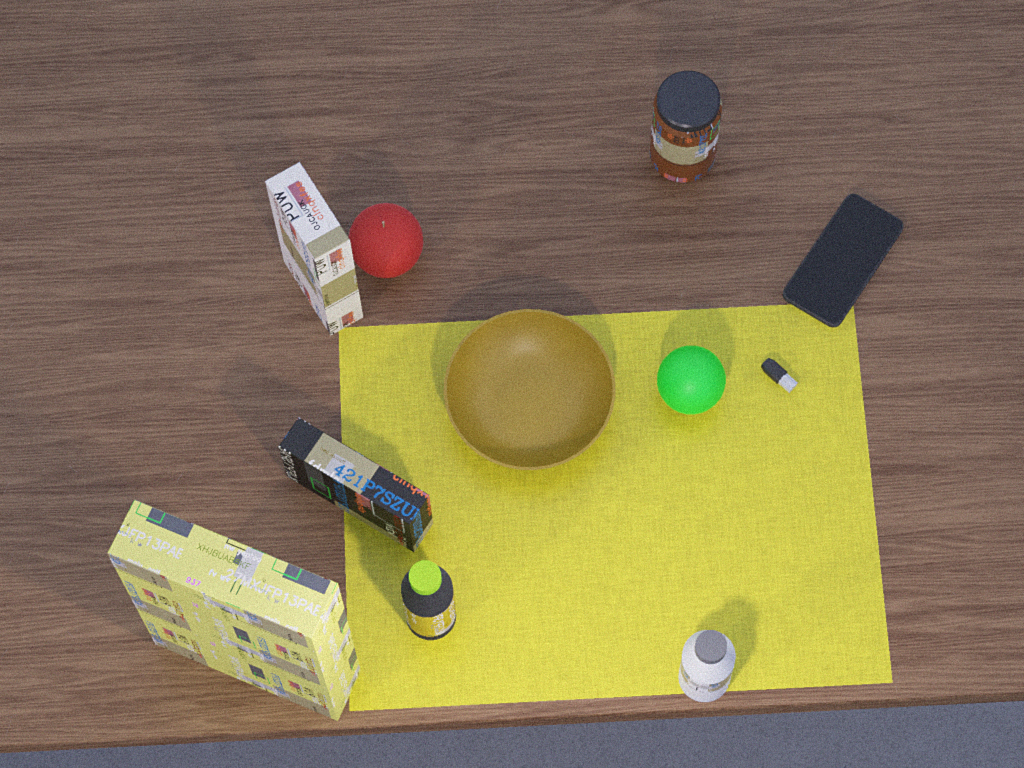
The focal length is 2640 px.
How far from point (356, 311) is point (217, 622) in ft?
1.431

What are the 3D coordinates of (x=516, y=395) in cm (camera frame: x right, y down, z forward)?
(0.5, 1.2, 267.5)

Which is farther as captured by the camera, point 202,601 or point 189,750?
point 189,750

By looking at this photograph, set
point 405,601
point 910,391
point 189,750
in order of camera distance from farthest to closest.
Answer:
point 189,750
point 910,391
point 405,601

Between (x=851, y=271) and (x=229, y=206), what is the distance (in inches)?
25.53

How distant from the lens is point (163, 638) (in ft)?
8.363

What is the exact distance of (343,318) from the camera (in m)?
2.685

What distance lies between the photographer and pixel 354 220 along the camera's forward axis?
2696 mm

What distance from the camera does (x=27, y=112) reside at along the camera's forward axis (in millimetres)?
2800

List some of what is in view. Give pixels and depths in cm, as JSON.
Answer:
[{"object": "ball", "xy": [691, 379], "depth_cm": 261.1}, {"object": "plug", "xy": [778, 374], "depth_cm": 267.0}]

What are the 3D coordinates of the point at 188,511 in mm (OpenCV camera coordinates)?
(-323, 127, 2641)

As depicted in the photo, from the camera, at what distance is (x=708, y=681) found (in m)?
2.490

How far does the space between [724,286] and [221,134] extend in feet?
1.817

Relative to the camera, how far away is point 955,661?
2.576m

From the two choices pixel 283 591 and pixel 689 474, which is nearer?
pixel 283 591

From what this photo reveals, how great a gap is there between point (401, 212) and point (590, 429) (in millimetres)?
294

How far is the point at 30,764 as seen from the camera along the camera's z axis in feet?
11.228

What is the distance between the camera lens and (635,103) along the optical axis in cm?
279.5
